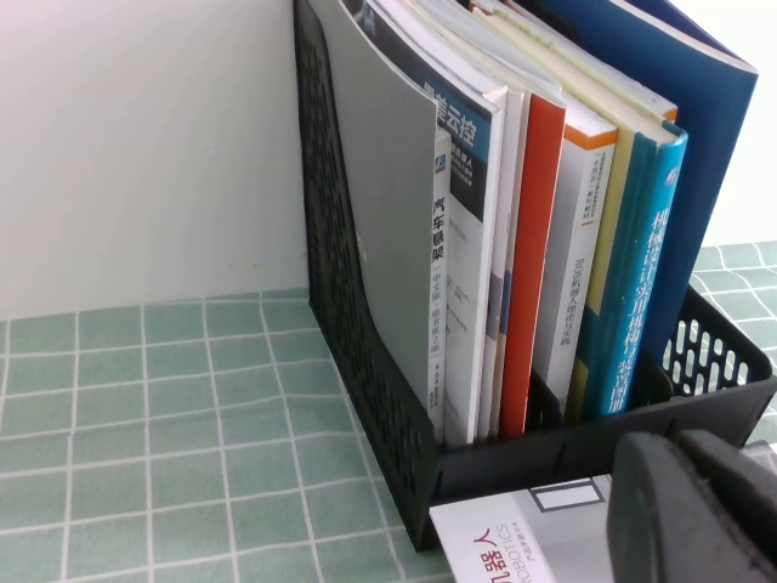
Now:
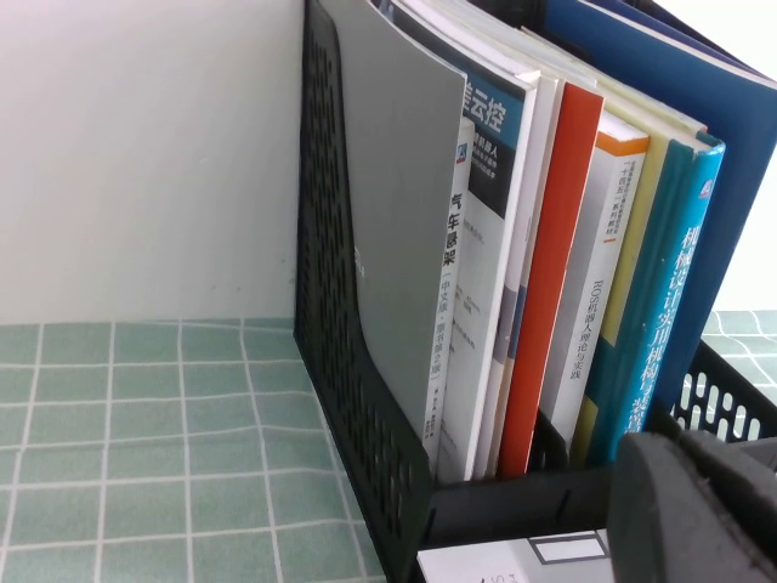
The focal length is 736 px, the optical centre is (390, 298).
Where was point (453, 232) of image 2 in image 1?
[439, 231]
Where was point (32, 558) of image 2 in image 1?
[91, 530]
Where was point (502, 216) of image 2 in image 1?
[480, 220]
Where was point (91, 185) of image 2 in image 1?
[108, 182]
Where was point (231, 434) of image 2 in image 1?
[258, 404]
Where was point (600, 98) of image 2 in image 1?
[562, 109]
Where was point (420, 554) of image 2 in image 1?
[432, 510]
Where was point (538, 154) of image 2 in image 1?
[510, 161]
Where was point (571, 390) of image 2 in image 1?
[562, 355]
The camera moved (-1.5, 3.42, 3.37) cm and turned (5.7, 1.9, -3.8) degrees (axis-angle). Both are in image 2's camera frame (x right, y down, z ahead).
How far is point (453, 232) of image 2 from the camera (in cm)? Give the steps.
In image 1: (439, 231)
Lens distortion: small
Corrected for the turn = (439, 231) rotated by (-5.7, -1.9, 3.8) degrees = (416, 307)
Disparity in y = 307 − 232 = 75 px
Pixels from centre = 307 − 298 = 9 px
Depth = (focal length × move down − pixels from centre × move ahead) ÷ disparity = (736 × 3.42 − 9 × 3.37) ÷ 75 = (2517.12 − 30.33) ÷ 75 = 2486.79 ÷ 75 = 33.2 cm
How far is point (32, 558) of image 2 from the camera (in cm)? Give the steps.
In image 1: (91, 530)
Lens distortion: small
Corrected for the turn = (91, 530) rotated by (-5.7, -1.9, 3.8) degrees = (32, 595)
Disparity in y = 595 − 558 = 37 px
Pixels from centre = 595 − 298 = 297 px
Depth = (focal length × move down − pixels from centre × move ahead) ÷ disparity = (736 × 3.42 − 297 × 3.37) ÷ 37 = (2517.12 − 1000.89) ÷ 37 = 1516.23 ÷ 37 = 41.0 cm
